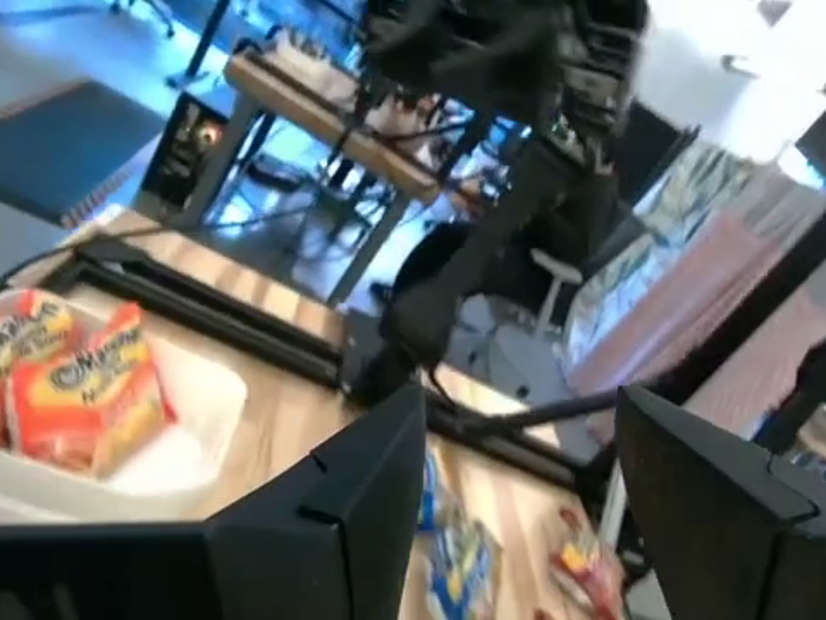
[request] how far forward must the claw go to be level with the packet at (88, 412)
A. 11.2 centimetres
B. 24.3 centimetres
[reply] B.
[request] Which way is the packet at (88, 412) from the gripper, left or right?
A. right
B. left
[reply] B.
